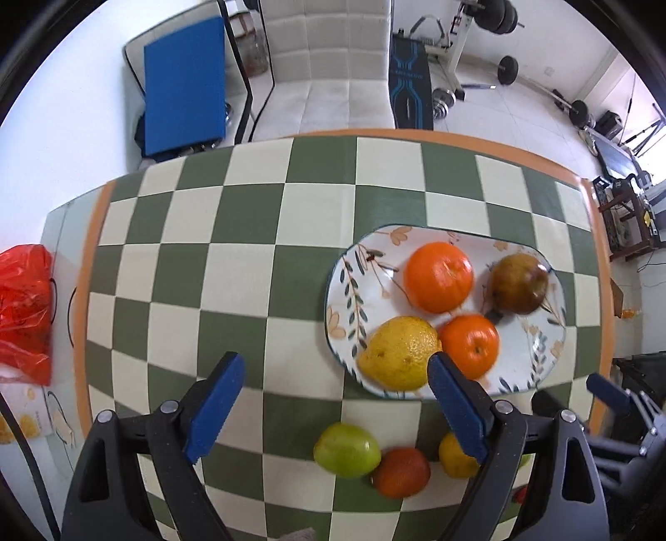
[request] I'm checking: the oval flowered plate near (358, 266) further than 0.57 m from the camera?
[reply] Nope.
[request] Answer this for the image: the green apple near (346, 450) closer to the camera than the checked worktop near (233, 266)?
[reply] Yep.
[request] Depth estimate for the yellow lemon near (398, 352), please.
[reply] 17.4 cm.
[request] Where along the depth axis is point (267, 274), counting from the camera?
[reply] Looks like 25.3 cm.
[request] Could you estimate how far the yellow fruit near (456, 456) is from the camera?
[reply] The depth is 17.3 cm.
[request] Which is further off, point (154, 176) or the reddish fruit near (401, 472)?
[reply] It's point (154, 176).
